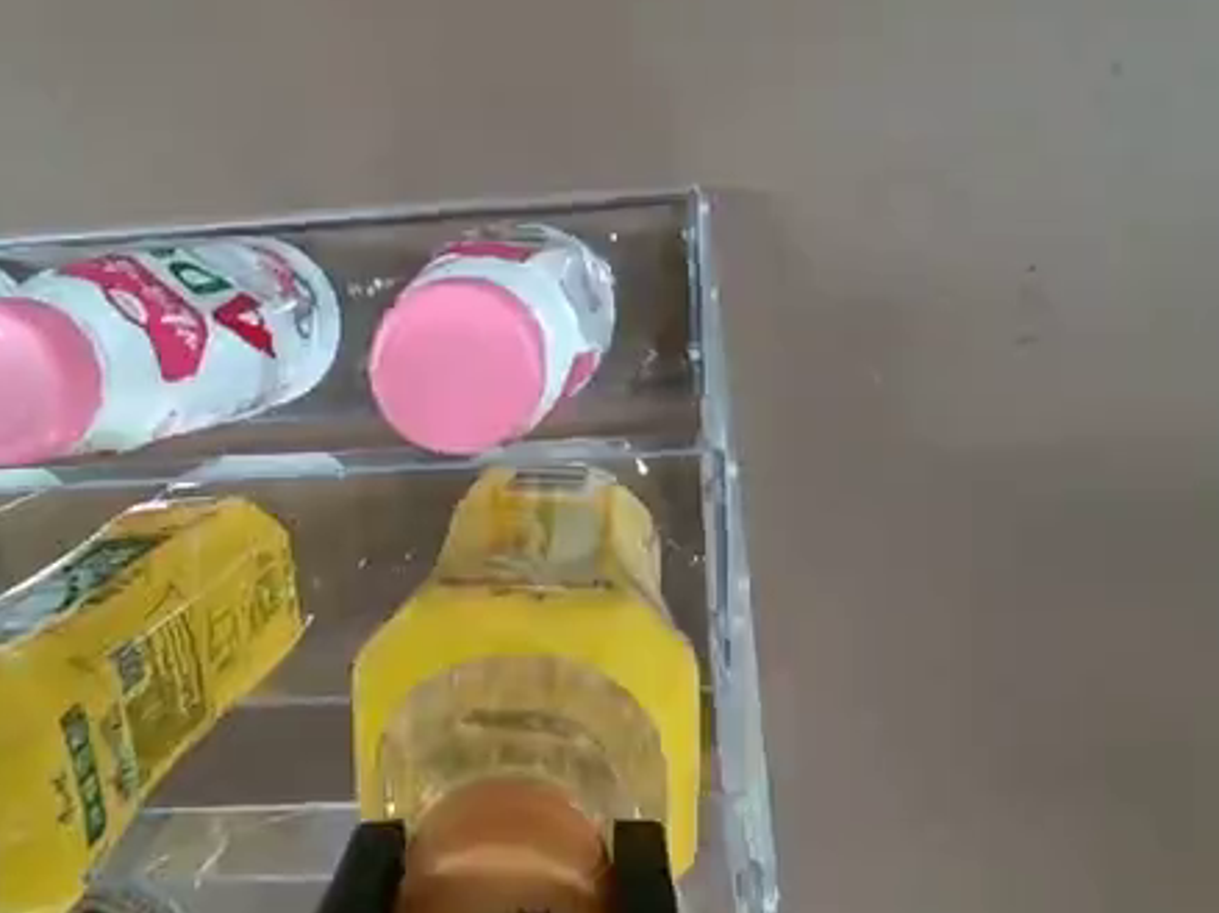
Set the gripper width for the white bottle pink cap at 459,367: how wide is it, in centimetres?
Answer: Maybe 4.1 centimetres.
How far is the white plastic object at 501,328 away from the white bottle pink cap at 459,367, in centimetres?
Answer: It comes to 1.3 centimetres.
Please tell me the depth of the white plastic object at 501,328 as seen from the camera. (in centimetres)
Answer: Looks like 24.8 centimetres.
